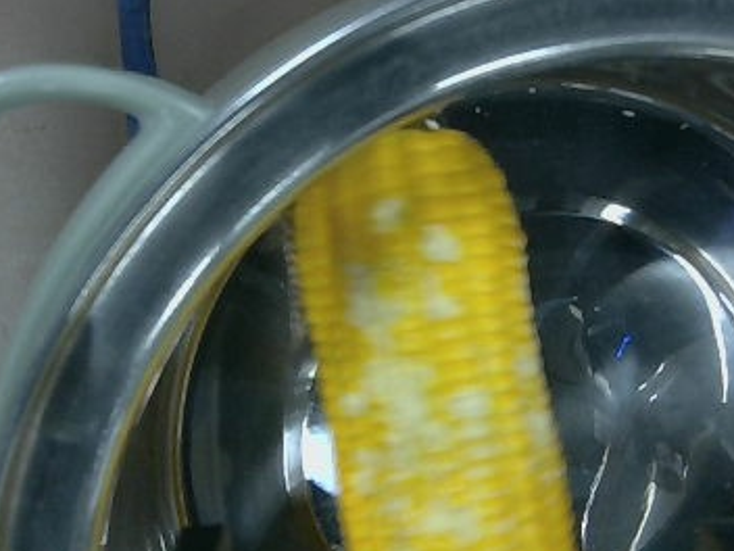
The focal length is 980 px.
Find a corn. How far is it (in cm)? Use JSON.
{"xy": [407, 234], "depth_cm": 19.1}
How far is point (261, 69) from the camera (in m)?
0.154
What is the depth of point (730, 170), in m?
0.248
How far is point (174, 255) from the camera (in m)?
0.157
